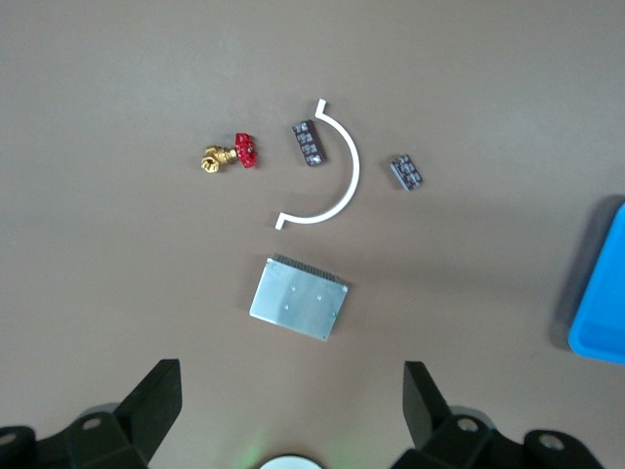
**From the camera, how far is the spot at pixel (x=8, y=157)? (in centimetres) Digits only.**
58.1

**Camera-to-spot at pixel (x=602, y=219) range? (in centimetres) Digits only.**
57.9

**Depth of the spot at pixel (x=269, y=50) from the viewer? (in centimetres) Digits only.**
53.7

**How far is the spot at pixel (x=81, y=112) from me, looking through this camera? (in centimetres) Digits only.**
56.3

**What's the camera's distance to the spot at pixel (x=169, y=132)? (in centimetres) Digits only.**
56.7

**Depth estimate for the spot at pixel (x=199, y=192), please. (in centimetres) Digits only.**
58.7

